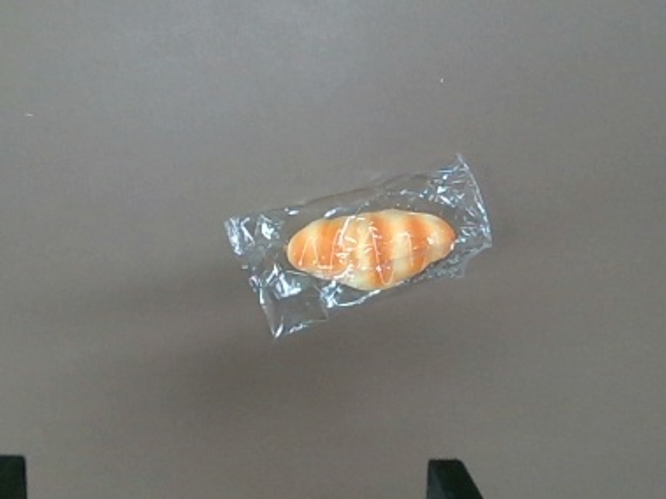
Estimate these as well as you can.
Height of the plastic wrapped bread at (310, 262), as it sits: 1.3 inches
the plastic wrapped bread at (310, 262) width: 3.3 inches
